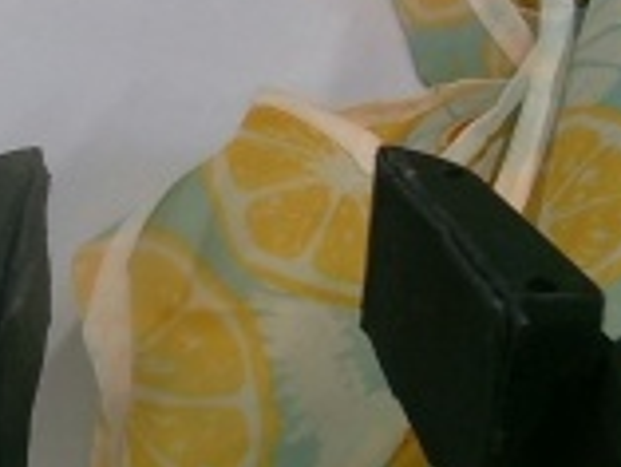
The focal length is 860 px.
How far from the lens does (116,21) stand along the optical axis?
0.205m

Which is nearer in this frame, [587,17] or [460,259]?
[460,259]

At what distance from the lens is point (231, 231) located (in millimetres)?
135

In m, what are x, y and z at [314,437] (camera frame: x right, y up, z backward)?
(0.000, -0.029, -0.126)

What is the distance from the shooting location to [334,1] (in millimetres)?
252

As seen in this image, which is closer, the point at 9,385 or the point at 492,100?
the point at 9,385

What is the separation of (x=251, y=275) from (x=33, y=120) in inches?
2.91

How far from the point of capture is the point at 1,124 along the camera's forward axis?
0.173m

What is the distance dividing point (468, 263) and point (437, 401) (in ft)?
0.049

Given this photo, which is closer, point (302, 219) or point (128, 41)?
point (302, 219)

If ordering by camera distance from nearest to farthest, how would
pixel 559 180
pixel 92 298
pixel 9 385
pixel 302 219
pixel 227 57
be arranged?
pixel 9 385
pixel 92 298
pixel 302 219
pixel 559 180
pixel 227 57

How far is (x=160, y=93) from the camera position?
20.0 centimetres

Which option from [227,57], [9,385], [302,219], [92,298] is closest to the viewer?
[9,385]

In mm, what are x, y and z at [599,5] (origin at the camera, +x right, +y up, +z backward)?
(61, 50, -199)

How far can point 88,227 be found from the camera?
17.0 cm

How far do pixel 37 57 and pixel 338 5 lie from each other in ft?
0.323

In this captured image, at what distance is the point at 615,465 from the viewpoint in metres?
0.076

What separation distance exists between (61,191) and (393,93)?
0.345 feet

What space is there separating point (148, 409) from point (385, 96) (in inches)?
5.56

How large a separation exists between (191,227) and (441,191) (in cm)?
4.9

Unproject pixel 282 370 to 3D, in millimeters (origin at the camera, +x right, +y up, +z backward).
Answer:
(-5, -19, -127)

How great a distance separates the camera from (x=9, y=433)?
0.074 m

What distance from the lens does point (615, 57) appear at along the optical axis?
18.8 cm
